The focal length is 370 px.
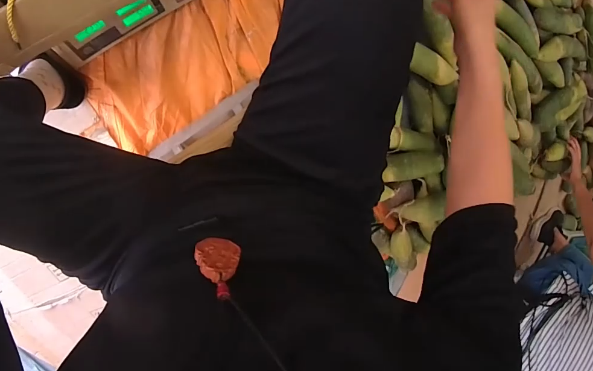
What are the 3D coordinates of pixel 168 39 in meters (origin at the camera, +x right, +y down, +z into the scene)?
(-0.225, -0.266, 0.609)

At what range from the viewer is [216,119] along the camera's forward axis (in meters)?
0.663

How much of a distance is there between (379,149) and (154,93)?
1.432 feet

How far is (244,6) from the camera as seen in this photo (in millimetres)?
615

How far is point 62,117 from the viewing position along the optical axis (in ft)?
1.946

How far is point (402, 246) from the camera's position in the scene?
861 mm

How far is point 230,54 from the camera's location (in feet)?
2.140

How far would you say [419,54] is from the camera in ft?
2.340

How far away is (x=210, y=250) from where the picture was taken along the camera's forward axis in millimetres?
278

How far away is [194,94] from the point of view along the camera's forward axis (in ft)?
2.217

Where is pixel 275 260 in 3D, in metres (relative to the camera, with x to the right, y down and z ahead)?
(-0.016, 0.064, 0.316)

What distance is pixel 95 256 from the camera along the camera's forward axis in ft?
1.182

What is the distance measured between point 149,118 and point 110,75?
0.113 m

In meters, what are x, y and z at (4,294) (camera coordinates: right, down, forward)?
(-0.725, 0.326, 0.718)
